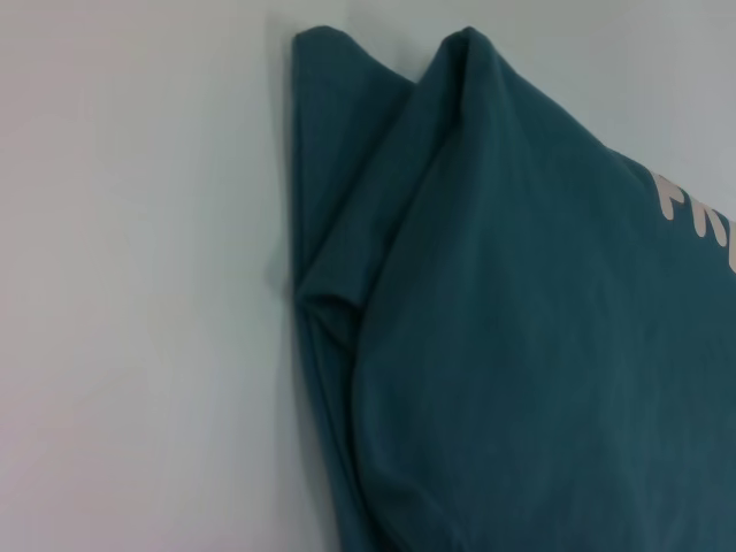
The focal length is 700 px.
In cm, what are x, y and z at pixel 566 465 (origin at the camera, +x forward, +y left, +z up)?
(26.5, -7.8, -6.9)

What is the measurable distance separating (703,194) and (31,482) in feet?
1.400

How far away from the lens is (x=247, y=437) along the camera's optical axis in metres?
0.200

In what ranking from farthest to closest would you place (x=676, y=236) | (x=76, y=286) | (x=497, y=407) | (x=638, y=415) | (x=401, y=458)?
(x=676, y=236)
(x=638, y=415)
(x=497, y=407)
(x=401, y=458)
(x=76, y=286)

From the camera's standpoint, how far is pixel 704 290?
389 millimetres

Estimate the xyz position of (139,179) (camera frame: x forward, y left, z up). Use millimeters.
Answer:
(208, 65, 30)

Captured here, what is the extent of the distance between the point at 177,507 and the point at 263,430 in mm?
33

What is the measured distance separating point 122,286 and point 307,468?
0.246 feet

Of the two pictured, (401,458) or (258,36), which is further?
(258,36)

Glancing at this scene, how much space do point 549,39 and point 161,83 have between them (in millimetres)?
258

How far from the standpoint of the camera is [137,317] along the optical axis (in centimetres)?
19.3

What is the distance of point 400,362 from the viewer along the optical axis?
22.9 cm

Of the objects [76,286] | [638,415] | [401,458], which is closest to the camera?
[76,286]

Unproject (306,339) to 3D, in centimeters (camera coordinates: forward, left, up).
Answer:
(22.1, 1.7, -1.9)

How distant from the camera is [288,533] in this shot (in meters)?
0.197

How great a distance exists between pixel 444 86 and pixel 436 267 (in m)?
0.083

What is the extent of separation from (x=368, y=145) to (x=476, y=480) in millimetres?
129

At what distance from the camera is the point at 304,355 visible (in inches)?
8.63

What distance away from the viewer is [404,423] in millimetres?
223

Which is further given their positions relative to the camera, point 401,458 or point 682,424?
point 682,424

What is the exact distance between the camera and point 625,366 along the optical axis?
1.043 feet

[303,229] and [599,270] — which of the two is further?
[599,270]

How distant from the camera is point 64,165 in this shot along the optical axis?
0.641 feet
